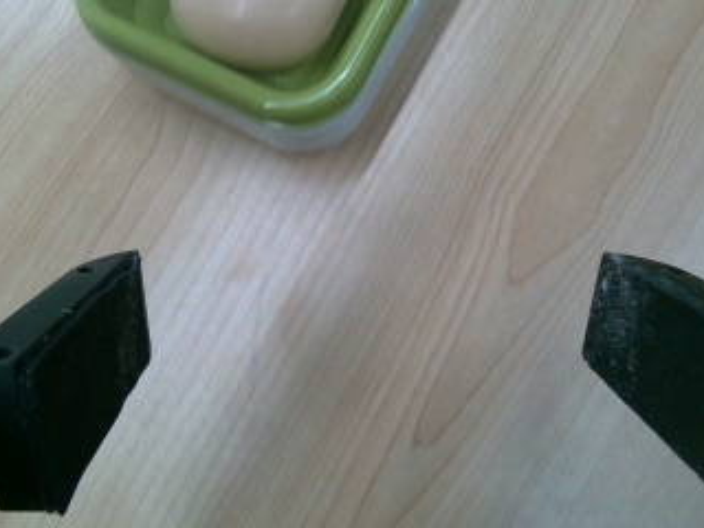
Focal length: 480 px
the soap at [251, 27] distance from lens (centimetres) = 13.3
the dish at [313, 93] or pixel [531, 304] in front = dish at [313, 93]
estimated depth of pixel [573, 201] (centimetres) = 15.3
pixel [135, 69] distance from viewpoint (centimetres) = 14.1
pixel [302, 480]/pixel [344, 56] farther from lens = pixel [302, 480]
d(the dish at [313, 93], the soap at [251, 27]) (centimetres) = 2.9
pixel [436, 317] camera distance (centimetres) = 15.2
